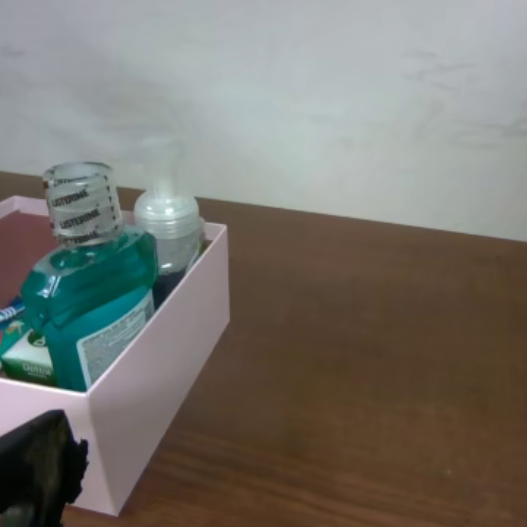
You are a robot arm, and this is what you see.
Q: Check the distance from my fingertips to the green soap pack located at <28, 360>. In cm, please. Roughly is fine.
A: 30
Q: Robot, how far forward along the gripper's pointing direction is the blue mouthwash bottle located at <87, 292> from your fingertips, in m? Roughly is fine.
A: 0.13
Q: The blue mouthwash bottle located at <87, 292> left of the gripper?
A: yes
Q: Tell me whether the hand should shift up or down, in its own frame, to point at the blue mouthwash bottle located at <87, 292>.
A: down
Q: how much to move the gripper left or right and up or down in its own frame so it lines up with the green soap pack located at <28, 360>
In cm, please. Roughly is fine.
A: 19 to the left, 13 down
